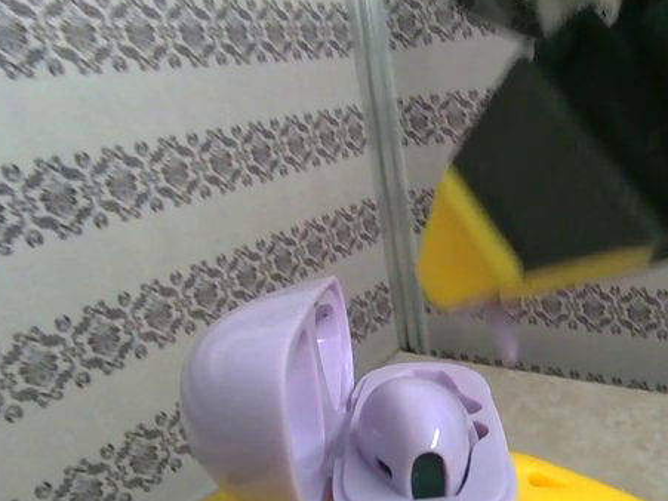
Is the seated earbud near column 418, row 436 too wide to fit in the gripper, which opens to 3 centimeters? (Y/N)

N

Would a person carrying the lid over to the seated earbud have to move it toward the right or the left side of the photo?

Right

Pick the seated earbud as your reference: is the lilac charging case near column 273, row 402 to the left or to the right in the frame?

Left

